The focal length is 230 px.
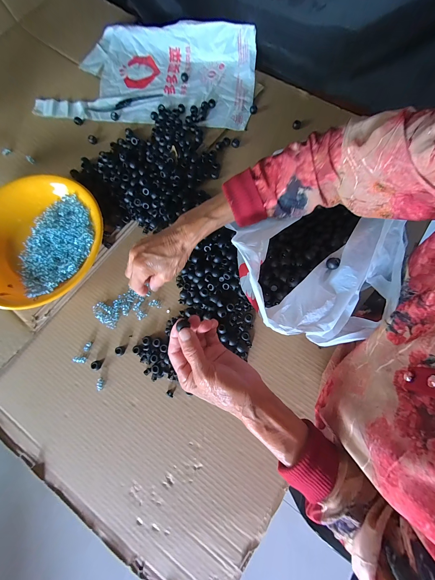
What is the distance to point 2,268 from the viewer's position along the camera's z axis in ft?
1.347

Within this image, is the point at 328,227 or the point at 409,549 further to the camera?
the point at 328,227

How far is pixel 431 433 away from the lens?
0.179 metres

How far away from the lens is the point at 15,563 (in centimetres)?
79.9

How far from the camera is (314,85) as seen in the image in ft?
1.604

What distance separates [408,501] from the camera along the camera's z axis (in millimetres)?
173

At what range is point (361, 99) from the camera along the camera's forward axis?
17.94 inches

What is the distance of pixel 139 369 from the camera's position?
38.0cm

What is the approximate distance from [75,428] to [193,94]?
0.675 meters

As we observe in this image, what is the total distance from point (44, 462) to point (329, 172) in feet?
1.833

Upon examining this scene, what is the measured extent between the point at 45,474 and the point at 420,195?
0.597 metres

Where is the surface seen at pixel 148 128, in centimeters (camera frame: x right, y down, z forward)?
(-14.5, -33.9, 48.7)

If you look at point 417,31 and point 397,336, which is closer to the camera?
point 397,336

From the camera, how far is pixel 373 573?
0.205 meters

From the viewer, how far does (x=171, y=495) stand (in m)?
0.334

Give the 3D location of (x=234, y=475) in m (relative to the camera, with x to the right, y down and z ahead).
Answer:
(0.024, 0.267, 0.335)

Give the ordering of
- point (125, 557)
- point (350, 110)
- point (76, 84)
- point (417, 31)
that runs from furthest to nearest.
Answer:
point (76, 84) > point (350, 110) > point (417, 31) > point (125, 557)

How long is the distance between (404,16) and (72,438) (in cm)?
82.6

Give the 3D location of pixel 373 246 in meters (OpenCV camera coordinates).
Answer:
(0.209, -0.059, 0.312)

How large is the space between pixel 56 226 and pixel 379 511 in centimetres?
59.0

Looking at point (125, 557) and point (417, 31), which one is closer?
point (125, 557)

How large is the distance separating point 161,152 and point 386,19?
417 mm

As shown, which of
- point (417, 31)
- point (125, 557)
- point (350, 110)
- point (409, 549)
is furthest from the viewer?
point (350, 110)
